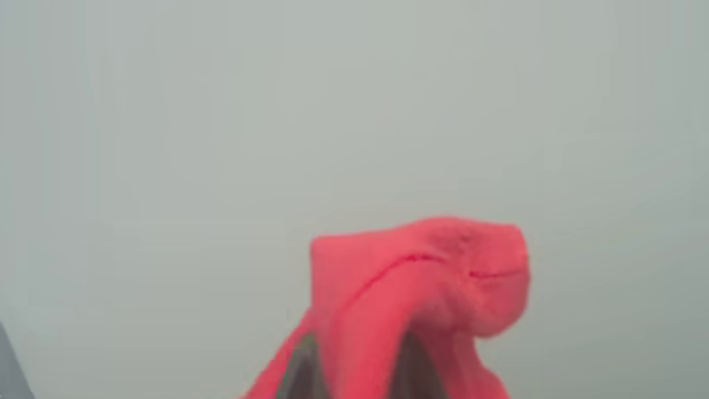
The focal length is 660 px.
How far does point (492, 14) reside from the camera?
21.26 inches

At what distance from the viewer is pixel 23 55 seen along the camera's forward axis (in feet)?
2.22

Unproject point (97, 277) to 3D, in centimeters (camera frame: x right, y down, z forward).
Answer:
(-29.5, 9.1, 76.5)

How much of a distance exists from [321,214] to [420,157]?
0.382 feet

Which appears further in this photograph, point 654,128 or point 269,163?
point 269,163

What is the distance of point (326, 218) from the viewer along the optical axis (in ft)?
2.13

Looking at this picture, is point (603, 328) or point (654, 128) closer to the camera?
point (654, 128)

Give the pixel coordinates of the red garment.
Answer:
(439,274)

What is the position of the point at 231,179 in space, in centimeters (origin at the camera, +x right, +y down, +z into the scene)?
(-12.1, -1.8, 66.6)

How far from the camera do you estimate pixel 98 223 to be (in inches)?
28.88

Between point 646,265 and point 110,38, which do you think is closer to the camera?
point 646,265

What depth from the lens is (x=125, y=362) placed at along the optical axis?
808 mm

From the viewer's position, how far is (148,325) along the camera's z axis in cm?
77.3

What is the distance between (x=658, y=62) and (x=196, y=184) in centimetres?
43.5

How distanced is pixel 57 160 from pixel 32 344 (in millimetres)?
277

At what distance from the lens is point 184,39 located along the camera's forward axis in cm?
62.2

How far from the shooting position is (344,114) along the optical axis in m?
0.61

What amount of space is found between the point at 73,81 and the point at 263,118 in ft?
0.66
